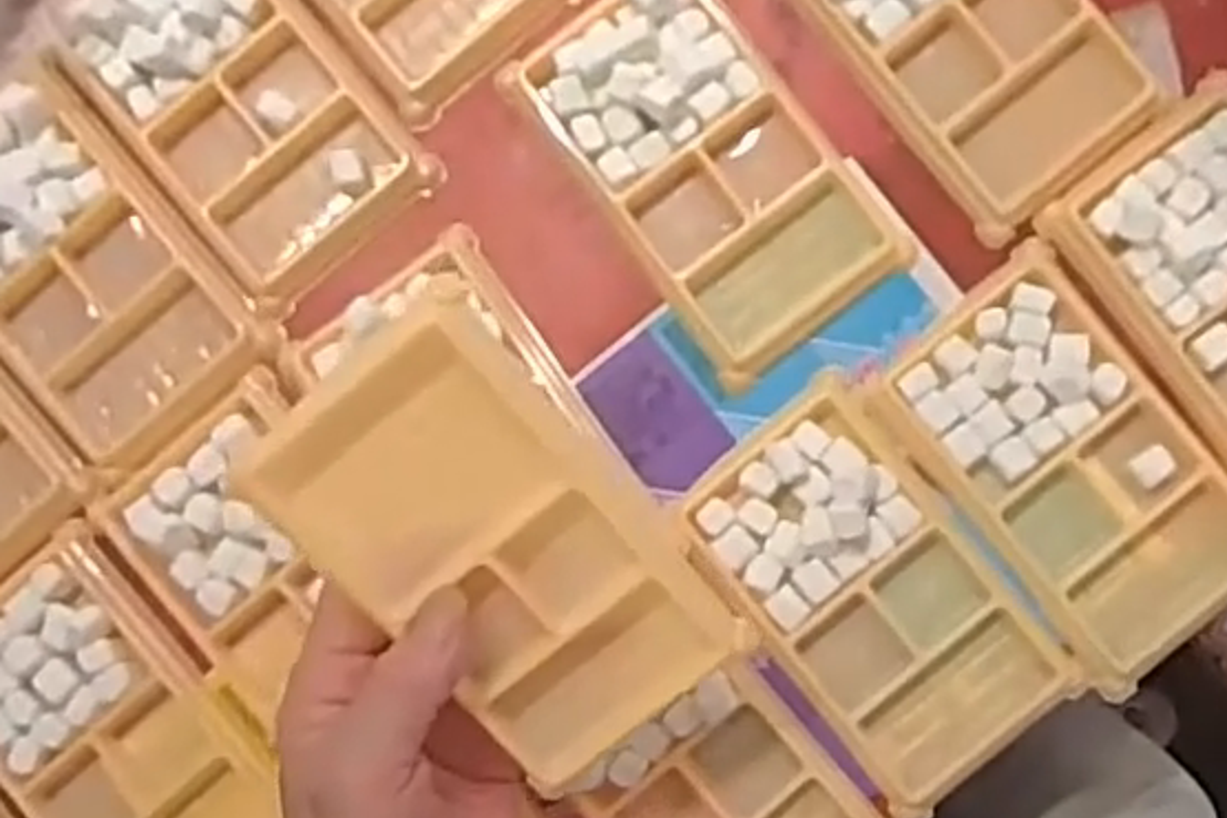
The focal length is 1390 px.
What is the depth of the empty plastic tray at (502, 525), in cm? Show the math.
Edge pixels: (330, 375), (659, 714)
True size ≈ 13.3 cm
Apparent size = √((659 - 330)² + (714 - 375)²) = 472 px
Distance = focal length · true size / apparent size = 1390 · 13.3 / 472 = 39.2 cm
